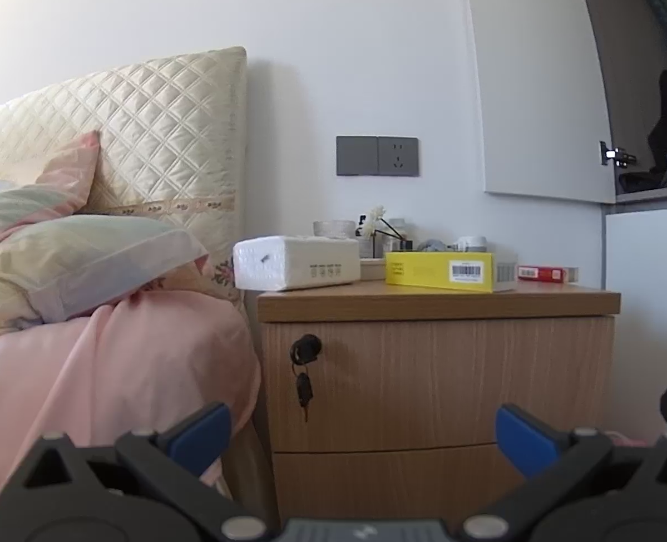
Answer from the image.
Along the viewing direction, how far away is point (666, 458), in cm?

6.1

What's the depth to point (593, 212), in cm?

84.9

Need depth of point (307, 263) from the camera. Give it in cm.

46.1

